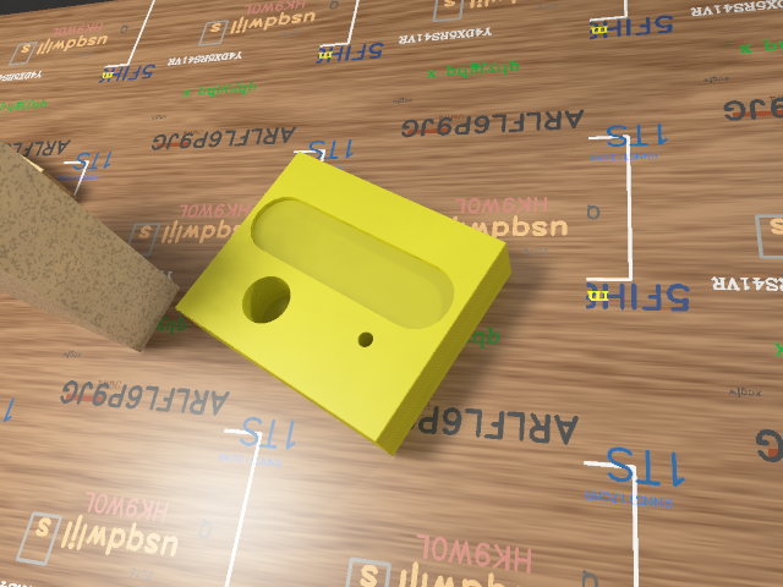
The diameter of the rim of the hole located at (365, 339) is 12 millimeters.
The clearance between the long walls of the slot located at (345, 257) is 54 millimeters.
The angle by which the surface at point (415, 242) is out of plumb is 90 degrees.
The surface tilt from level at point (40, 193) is 90 degrees.
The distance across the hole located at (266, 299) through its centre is 41 millimeters.
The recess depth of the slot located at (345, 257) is 6 millimeters.
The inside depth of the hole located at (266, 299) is 38 millimeters.
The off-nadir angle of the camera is 30 degrees.
